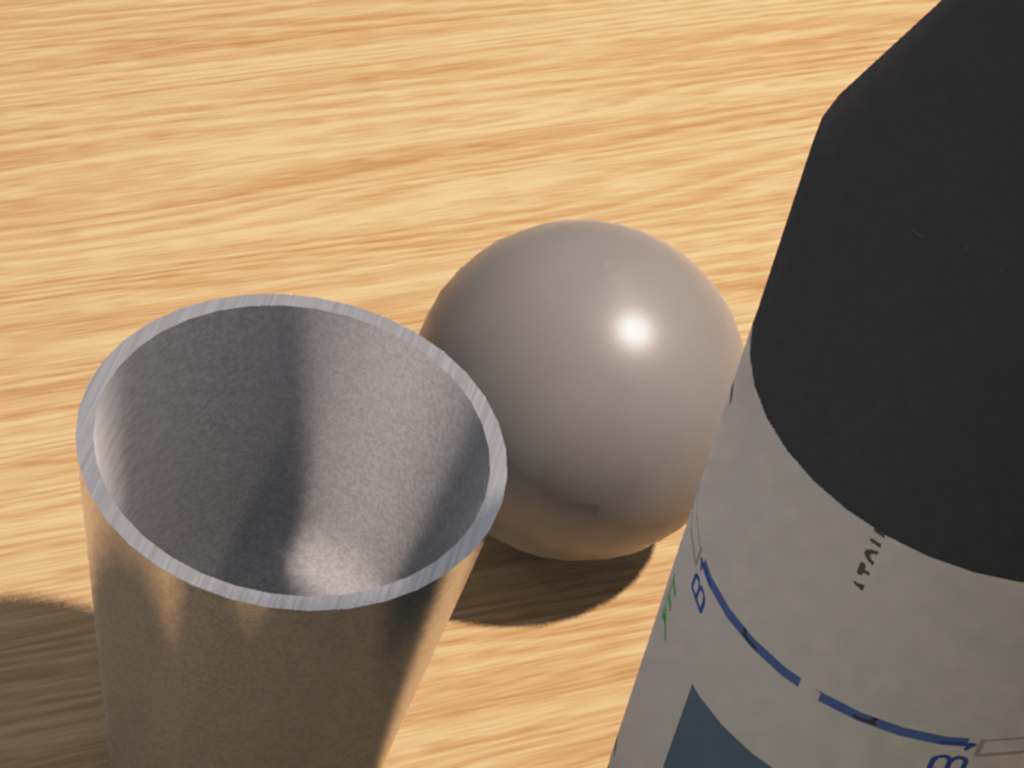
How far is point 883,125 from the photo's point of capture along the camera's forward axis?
353 millimetres

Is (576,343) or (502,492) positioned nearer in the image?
(502,492)

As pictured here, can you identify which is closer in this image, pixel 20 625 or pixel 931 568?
pixel 931 568

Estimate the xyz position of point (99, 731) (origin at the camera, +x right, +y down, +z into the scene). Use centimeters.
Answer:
(-8.0, 6.7, 50.6)

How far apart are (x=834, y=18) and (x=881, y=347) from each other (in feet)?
1.239

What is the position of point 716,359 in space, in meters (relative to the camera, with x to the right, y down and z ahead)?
(0.041, -0.005, 0.522)

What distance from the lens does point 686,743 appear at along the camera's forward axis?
0.426 metres

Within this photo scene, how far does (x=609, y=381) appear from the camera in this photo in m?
0.509

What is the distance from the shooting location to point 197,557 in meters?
0.502

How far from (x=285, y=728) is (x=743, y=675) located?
0.292 feet

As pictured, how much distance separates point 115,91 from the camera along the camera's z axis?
0.642m

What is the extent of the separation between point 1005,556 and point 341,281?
0.890 feet

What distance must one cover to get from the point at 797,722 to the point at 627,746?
2.26 inches

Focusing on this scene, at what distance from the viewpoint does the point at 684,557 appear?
0.422 metres

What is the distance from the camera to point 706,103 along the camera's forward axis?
680mm

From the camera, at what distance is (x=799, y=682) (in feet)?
1.300
